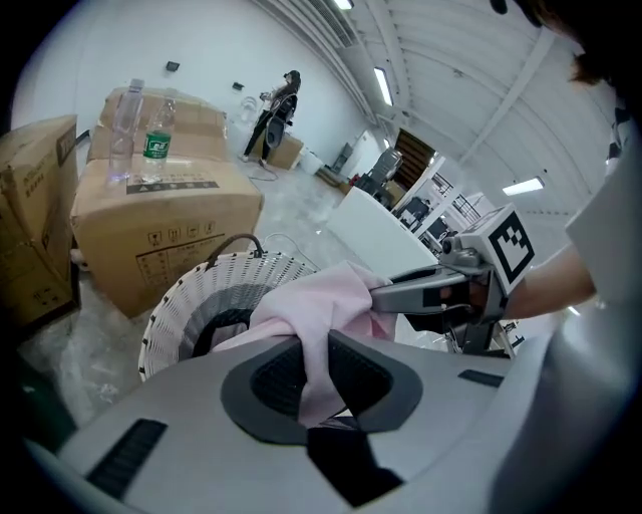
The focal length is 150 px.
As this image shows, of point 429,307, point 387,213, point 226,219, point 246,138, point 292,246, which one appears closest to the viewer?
point 429,307

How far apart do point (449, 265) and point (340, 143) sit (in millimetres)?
5238

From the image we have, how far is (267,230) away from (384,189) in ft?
11.341

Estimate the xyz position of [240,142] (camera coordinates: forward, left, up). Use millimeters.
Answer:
(1930, 1232, 1876)

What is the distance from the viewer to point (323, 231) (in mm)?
1668

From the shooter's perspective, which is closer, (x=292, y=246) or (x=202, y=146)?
(x=202, y=146)

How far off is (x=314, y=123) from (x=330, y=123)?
1.850ft

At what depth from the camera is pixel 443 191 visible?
3320 millimetres

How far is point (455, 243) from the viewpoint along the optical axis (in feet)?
0.464

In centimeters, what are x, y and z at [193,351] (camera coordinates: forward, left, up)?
(29.7, 32.9, -25.0)

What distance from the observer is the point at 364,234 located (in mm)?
1624

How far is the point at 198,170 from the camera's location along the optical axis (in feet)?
1.240

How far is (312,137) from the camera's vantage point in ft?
10.705

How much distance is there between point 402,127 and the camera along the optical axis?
3.040 metres

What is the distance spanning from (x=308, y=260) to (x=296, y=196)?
1223 millimetres

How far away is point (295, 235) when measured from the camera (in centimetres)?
130.4

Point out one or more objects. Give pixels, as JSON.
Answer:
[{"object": "cloth", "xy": [322, 301]}]

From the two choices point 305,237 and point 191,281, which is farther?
point 305,237
